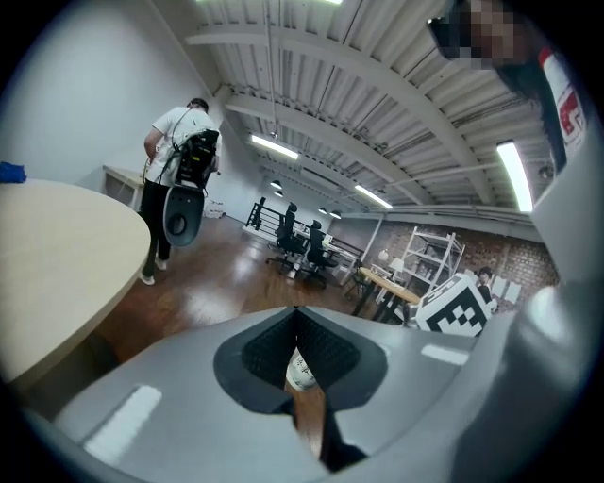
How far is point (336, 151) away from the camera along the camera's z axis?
275.2 cm

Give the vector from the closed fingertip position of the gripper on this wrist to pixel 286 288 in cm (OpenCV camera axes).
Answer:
(-18.7, 59.6, 175.0)

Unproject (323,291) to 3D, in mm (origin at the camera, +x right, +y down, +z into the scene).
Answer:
(395, 854, 2290)

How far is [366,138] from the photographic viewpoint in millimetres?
1965

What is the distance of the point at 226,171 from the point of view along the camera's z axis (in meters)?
3.37

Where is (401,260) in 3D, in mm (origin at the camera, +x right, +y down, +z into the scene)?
(1376, 278, 1673)

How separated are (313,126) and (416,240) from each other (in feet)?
10.34

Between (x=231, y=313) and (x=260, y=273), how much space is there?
0.94 metres

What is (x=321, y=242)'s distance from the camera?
2563mm

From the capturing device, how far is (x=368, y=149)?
6.928 ft

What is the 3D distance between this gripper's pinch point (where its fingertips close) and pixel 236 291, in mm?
1454

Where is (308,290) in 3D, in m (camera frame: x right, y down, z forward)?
(0.129, 0.759, 2.091)

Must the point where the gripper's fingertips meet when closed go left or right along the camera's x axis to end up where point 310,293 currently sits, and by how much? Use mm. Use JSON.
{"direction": "right", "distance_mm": 158}

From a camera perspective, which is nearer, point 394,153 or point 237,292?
point 237,292

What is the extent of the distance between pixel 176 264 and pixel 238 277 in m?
0.69

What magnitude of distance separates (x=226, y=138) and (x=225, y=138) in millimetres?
61

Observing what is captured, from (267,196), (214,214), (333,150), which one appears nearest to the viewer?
(333,150)

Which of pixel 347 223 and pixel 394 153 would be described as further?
pixel 347 223

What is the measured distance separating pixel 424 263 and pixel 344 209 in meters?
3.12

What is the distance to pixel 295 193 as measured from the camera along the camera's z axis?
452.4 centimetres

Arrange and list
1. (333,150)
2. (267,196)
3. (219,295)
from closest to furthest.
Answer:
(219,295)
(333,150)
(267,196)

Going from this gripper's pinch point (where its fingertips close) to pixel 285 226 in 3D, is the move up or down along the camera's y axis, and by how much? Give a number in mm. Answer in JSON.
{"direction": "up", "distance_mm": 278}

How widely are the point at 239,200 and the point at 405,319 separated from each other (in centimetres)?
500.5

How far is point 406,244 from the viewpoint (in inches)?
117.88

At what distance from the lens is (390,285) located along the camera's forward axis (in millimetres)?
1349

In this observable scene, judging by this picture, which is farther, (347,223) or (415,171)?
(347,223)

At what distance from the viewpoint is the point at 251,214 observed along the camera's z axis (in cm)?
398.9
